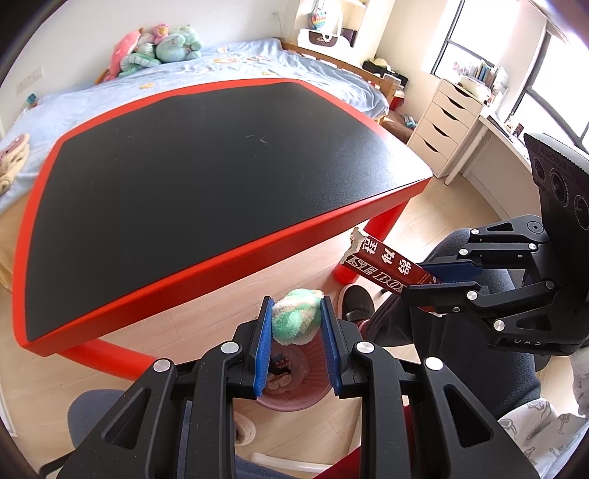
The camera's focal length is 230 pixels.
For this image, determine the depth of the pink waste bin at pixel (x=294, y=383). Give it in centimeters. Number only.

51.5

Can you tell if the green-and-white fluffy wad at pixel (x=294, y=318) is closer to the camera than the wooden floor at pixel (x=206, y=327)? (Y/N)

Y

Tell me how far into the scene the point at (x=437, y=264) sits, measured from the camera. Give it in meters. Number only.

0.135

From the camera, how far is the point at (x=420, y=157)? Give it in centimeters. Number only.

138.5

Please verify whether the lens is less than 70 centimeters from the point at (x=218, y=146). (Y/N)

Y

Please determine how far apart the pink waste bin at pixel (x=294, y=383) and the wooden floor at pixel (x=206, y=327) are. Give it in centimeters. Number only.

28.7

